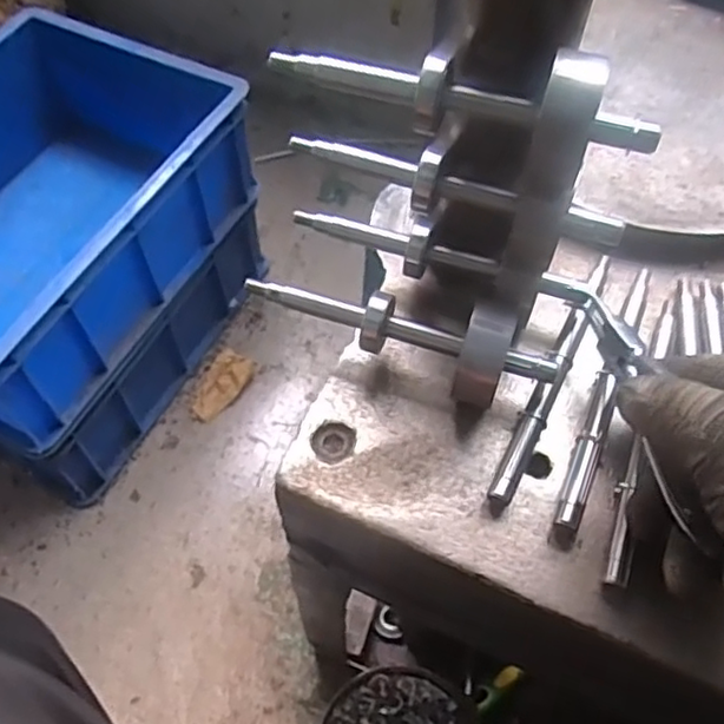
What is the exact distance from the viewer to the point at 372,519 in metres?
0.354

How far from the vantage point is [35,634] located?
1.066 feet

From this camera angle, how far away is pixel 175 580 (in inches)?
30.27

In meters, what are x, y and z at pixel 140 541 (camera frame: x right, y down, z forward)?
(-0.238, 0.193, 0.795)

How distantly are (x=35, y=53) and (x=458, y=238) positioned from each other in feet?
2.147

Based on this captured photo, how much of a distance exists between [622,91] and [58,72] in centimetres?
65.4

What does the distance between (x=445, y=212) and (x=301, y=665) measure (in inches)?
20.36

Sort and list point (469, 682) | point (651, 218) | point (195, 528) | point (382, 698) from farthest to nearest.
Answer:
point (195, 528)
point (469, 682)
point (382, 698)
point (651, 218)

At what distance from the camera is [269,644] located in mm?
743

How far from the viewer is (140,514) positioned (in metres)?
0.811

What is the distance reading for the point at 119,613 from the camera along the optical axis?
0.751 meters

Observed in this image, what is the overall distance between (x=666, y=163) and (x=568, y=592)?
10.32 inches

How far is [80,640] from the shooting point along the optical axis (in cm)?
73.1

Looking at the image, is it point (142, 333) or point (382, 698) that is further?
point (142, 333)

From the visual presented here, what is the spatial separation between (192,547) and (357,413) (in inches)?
18.95

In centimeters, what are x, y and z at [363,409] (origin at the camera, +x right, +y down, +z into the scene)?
(0.1, 2.5, 38.4)

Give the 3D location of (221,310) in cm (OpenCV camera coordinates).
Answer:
(-17.2, -6.3, 90.5)

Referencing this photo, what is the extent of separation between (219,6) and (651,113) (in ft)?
2.866

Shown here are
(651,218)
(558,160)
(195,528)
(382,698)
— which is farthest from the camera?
(195,528)

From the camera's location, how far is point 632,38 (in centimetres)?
50.3

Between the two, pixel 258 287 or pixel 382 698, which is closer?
pixel 258 287

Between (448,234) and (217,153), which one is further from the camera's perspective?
(217,153)

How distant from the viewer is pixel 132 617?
749 mm
